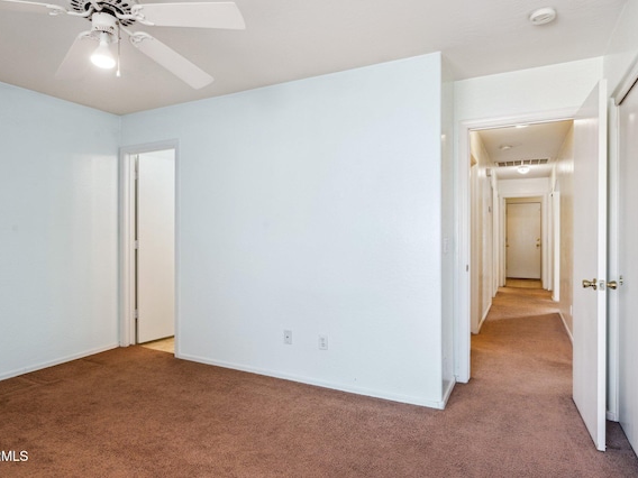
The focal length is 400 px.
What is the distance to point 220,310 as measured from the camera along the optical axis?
11.9 ft

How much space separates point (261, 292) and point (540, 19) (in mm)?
2660

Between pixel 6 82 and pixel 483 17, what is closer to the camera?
pixel 483 17

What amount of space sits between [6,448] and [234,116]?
280 cm

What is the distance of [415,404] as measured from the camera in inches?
111

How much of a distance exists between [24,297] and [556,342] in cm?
525

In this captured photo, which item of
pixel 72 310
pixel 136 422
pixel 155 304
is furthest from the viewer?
pixel 155 304

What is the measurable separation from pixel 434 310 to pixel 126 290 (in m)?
3.17

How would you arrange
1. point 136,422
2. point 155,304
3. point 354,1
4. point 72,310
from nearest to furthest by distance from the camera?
1. point 354,1
2. point 136,422
3. point 72,310
4. point 155,304

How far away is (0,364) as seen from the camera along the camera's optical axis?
3209 mm

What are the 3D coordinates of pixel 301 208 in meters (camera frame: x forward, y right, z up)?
(3.24, -0.14, 0.25)

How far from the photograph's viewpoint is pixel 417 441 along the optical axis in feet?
7.55

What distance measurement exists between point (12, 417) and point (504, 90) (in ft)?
13.5

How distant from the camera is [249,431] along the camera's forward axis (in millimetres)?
2394

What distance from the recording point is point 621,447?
227 cm

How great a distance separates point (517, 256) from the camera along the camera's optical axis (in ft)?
35.3

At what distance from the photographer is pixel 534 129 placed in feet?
15.6

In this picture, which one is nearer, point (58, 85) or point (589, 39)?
point (589, 39)

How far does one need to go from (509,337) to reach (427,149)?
2958 millimetres

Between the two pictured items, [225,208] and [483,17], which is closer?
[483,17]

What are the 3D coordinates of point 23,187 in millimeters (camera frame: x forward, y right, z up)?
(3385, -2541, 438)

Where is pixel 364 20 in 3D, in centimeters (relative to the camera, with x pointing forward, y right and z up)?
(232, 26, 125)

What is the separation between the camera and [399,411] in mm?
2702
